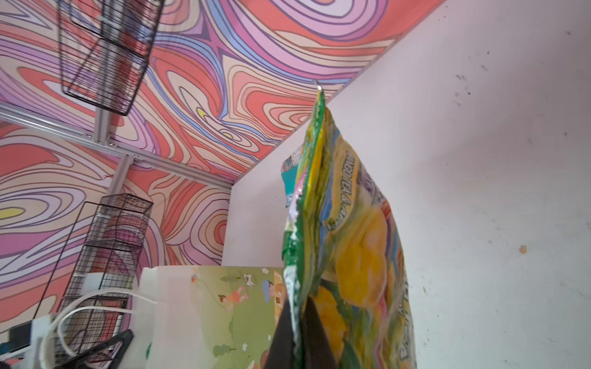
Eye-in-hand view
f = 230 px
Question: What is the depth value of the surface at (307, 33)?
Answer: 49.1 centimeters

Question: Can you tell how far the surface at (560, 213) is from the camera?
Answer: 22.5 centimeters

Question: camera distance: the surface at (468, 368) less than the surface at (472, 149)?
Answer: yes

